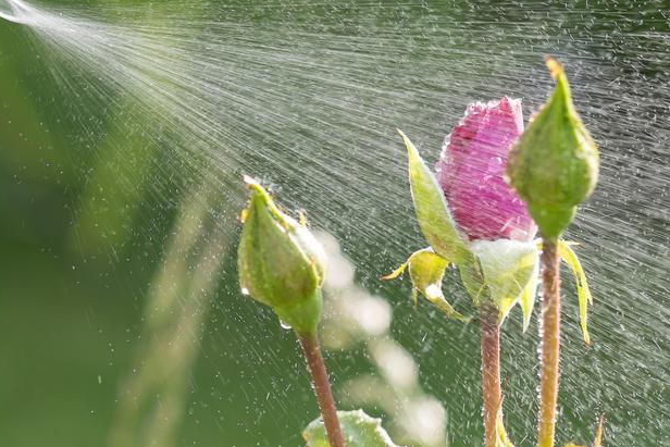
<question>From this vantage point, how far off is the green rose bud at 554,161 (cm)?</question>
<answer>45.1 cm</answer>
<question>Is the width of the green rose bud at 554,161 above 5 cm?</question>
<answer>no</answer>
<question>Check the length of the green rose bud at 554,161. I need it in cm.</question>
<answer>3.8 cm</answer>
